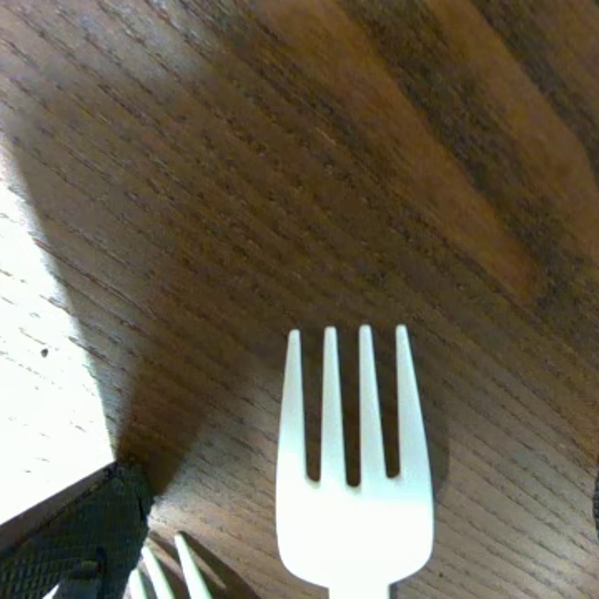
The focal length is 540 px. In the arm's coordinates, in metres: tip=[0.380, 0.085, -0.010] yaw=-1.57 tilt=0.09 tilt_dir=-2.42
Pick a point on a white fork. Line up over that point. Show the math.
White fork: at (355, 531)
Where the gripper would land: (360, 491)
Gap right in the picture: about -0.002 m
Gap up in the picture: about -0.003 m
Picture right, in the arm's axes = (cos(yaw), sin(yaw)) = (cos(-1.57), sin(-1.57)) = (0.001, -1.000)
Picture up, in the arm's axes = (-sin(yaw), cos(yaw)) = (1.000, 0.001)
Move = gap right * picture right + gap up * picture up = -0.002 * (0.001, -1.000) + (-0.003) * (1.000, 0.001) = (-0.003, 0.002) m
Goal = tip + move = (0.380, 0.085) + (-0.003, 0.002) = (0.377, 0.087) m
Length of the move = sqrt((-0.003)^2 + 0.002^2) = 0.004 m
Lined up before moving (within 0.02 m)? 0.004 < 0.02, so yes
